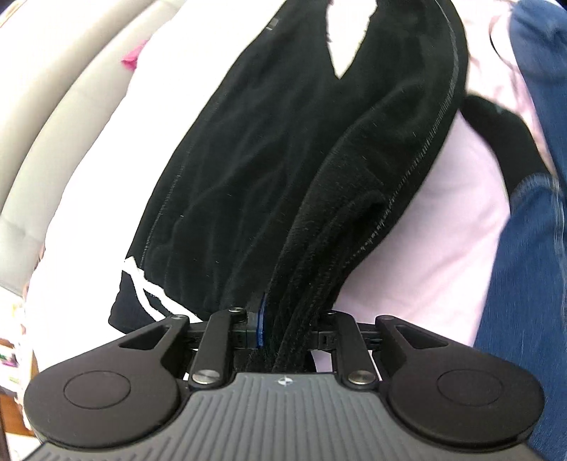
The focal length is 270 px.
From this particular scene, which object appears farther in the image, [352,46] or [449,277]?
[352,46]

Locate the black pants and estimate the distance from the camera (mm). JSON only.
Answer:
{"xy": [269, 159], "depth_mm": 306}

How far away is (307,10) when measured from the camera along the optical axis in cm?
45.9

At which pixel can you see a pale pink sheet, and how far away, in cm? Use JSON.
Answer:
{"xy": [425, 255], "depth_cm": 20.3}

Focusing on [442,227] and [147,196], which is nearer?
[442,227]

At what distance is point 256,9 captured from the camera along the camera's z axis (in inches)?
24.37

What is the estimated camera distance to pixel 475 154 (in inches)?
8.68

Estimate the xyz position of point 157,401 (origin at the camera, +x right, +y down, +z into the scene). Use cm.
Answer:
(-2.9, 3.9, 4.6)

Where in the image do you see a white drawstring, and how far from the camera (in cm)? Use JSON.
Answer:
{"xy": [141, 287], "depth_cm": 30.1}

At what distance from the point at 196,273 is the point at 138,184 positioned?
0.308m

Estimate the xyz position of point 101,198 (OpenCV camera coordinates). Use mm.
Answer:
(-450, -84, 530)

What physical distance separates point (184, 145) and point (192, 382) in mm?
427

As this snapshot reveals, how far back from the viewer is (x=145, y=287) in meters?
0.299

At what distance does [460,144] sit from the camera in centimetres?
22.5

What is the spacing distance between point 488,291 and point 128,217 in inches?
21.84

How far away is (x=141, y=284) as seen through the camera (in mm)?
304

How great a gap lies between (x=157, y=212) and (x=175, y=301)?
0.149 meters

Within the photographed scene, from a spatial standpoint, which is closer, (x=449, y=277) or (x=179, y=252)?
(x=449, y=277)

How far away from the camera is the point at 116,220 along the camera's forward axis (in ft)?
1.499

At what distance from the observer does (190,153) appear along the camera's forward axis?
38.6 centimetres
